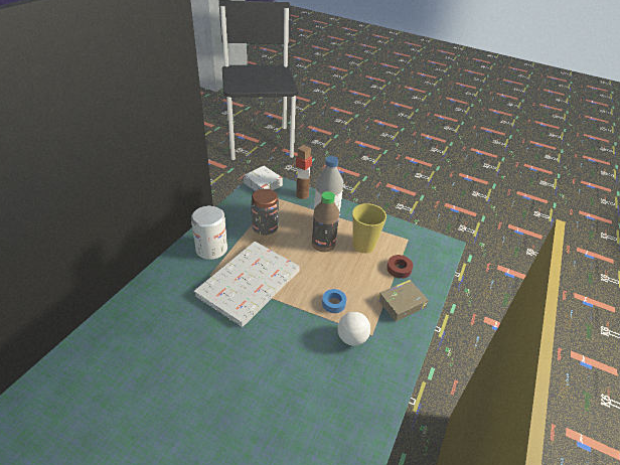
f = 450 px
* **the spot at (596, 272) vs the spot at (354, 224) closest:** spot at (354, 224)
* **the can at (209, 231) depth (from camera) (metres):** 1.014
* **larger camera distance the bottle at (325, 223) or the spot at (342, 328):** bottle at (325, 223)
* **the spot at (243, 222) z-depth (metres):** 1.180
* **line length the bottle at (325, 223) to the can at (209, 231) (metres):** 0.265
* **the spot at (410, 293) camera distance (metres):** 0.992
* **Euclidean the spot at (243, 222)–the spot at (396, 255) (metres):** 0.405
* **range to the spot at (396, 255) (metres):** 1.090
